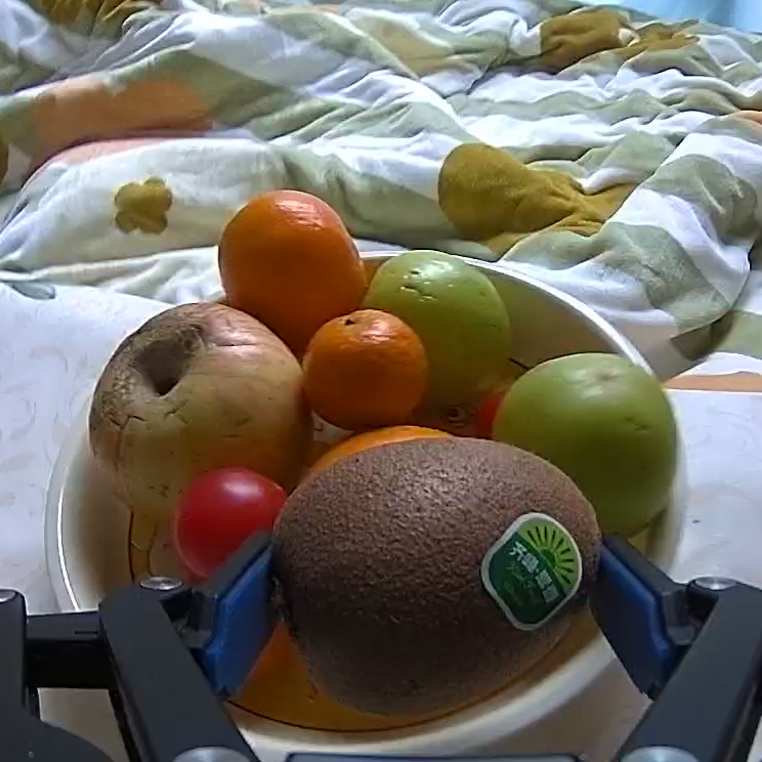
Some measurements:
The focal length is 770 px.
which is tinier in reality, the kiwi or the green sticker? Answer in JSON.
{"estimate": "green sticker"}
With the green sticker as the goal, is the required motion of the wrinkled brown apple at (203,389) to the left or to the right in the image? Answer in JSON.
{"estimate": "right"}
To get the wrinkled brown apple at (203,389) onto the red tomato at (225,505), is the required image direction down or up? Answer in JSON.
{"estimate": "down"}
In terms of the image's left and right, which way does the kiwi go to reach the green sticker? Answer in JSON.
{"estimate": "right"}
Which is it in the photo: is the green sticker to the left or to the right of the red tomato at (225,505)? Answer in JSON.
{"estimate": "right"}
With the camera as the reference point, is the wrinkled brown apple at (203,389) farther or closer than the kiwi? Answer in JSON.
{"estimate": "farther"}
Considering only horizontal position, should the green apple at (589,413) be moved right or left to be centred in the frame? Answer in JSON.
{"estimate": "left"}
